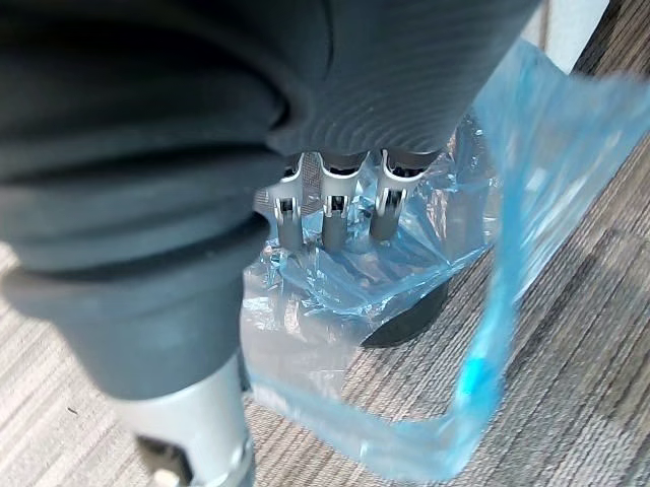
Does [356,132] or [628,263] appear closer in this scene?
[356,132]

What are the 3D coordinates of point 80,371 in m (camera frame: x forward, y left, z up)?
(0.530, 0.405, -0.201)

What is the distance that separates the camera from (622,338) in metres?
0.295

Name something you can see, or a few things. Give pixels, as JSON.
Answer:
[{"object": "small dark bin", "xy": [405, 320]}]

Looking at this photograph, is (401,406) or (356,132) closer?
(356,132)

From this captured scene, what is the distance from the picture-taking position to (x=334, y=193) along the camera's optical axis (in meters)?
0.146

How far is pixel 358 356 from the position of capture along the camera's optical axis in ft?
1.218

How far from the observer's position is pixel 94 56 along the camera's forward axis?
1.62 inches

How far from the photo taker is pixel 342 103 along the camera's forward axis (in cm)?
6.5

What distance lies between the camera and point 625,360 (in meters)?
0.287

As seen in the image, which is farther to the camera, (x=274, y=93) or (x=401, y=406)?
(x=401, y=406)

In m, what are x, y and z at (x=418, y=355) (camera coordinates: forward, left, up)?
(0.349, -0.117, -0.114)

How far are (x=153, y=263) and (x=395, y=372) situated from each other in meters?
0.345

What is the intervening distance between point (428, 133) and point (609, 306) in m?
0.364

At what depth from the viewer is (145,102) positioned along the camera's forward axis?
1.72 inches

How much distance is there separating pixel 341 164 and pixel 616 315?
14.04 inches

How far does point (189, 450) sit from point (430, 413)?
1.027 ft

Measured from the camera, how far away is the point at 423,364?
0.343 meters
